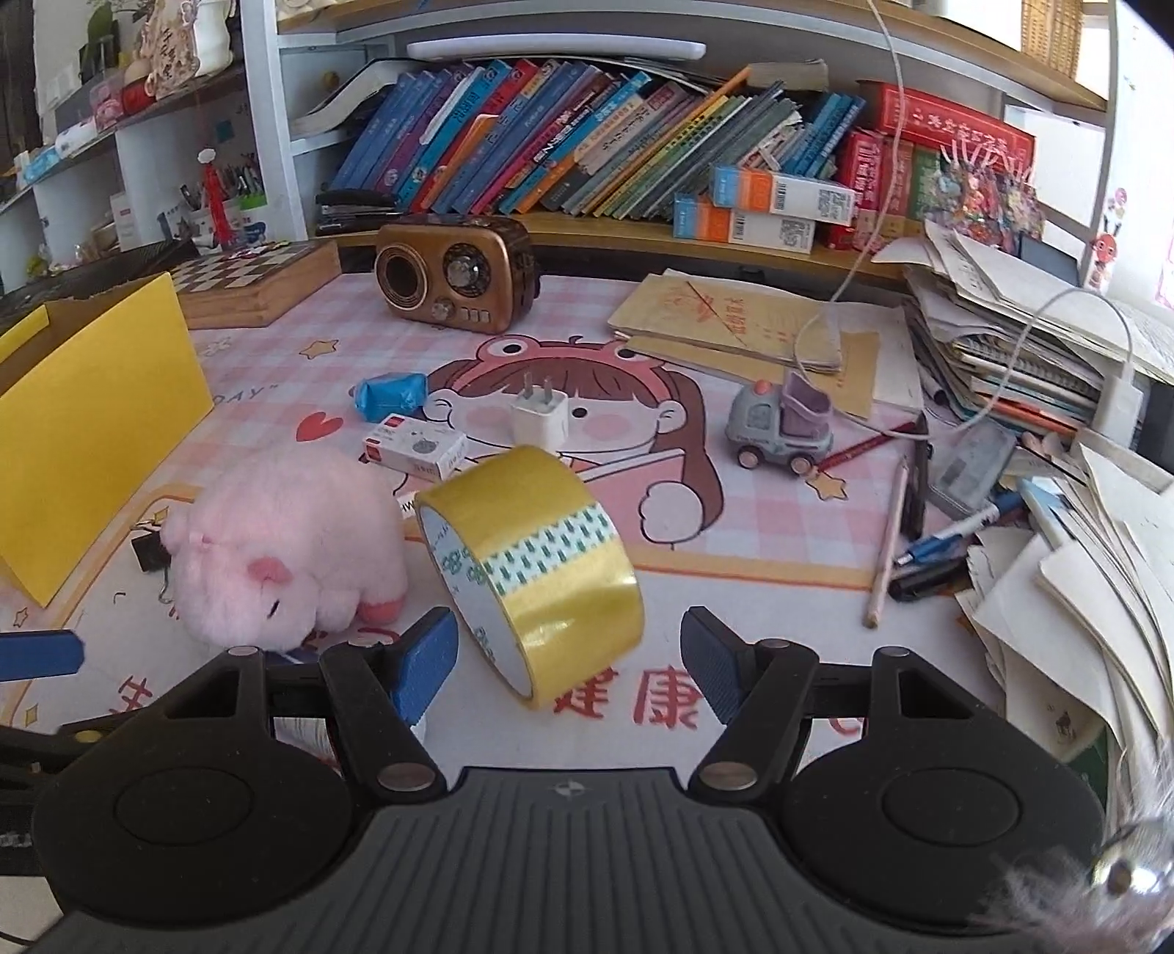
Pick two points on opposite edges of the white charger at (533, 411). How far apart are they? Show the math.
True size ~ 3.3 cm
Edges: (511, 407), (568, 419)
Apparent size = sqrt((568 - 511)**2 + (419 - 407)**2) = 58 px
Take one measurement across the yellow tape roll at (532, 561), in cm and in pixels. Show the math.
True size ~ 7.8 cm
Edges: (483, 462), (590, 676)
Apparent size = sqrt((590 - 483)**2 + (676 - 462)**2) = 239 px
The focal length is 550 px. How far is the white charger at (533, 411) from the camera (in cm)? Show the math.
Depth = focal length * true size / apparent size = 550 * 3.3 / 58 = 31.3 cm
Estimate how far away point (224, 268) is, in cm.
51.0
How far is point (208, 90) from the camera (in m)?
0.54
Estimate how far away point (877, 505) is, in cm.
27.1
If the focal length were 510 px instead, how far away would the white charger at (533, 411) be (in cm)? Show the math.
Depth = focal length * true size / apparent size = 510 * 3.3 / 58 = 29.0 cm
